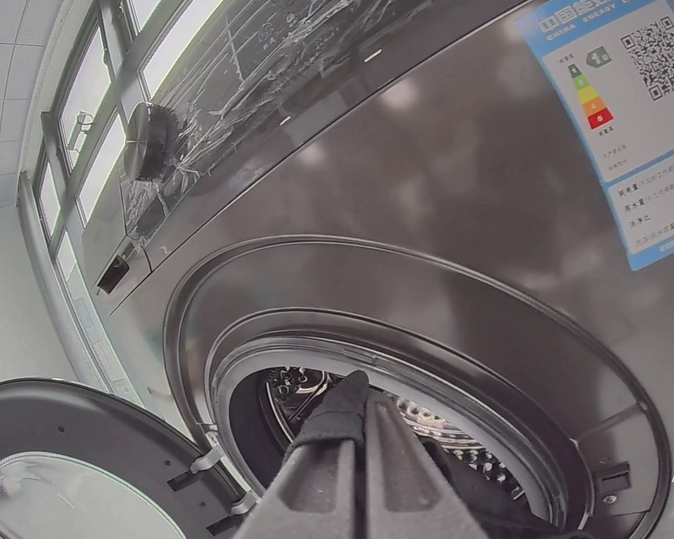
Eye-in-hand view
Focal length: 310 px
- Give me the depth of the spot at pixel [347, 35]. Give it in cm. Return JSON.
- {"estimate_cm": 11.3}
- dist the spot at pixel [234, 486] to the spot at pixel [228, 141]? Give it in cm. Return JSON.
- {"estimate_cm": 40.2}
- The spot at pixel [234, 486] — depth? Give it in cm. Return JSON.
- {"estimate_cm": 34.6}
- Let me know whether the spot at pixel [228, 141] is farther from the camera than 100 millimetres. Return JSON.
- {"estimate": true}
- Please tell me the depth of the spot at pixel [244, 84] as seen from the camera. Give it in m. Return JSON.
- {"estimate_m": 0.146}
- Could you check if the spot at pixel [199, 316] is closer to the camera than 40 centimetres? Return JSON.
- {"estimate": true}
